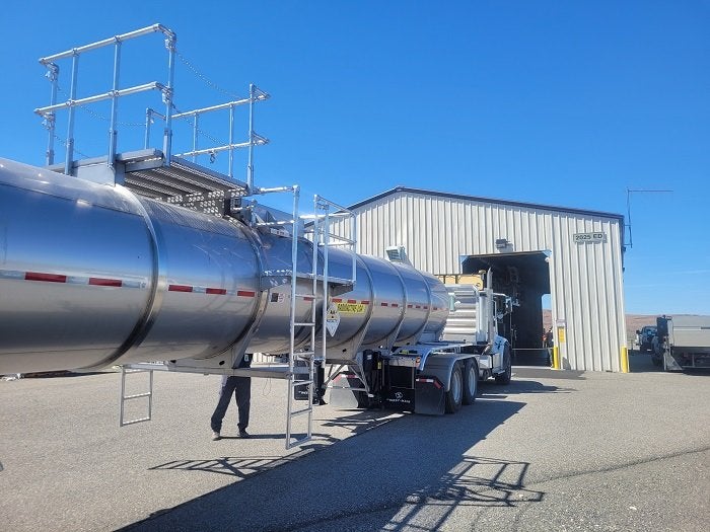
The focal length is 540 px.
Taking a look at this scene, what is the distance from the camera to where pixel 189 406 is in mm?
10875

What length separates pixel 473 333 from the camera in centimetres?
1402

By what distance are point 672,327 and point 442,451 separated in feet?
51.4

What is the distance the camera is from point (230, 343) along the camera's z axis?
5875 millimetres

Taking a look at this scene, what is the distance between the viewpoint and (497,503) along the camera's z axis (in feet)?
17.4

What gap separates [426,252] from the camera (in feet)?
74.3

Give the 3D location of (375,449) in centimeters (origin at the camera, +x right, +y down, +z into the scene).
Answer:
(29, 254, 747)

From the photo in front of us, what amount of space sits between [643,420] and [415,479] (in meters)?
5.84

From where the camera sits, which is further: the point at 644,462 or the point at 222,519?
the point at 644,462

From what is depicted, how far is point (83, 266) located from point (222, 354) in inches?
91.1

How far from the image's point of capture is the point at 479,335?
46.3ft

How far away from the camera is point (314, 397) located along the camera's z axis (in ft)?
33.8

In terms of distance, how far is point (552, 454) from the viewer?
7094 millimetres

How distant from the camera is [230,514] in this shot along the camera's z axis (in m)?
4.95

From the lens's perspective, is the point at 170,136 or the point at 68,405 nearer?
the point at 170,136

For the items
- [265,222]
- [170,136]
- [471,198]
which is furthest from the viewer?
[471,198]

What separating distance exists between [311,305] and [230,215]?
1446 mm

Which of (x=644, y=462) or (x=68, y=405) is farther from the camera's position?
(x=68, y=405)

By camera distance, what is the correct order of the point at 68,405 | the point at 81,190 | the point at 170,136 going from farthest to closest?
1. the point at 68,405
2. the point at 170,136
3. the point at 81,190

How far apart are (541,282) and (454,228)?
11436 millimetres

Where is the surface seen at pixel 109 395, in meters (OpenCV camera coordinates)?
(-5.68, 3.00, 12.48)

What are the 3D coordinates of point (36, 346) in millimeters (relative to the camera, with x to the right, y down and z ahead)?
(-2298, 577, 3896)

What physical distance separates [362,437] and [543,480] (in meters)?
3.06
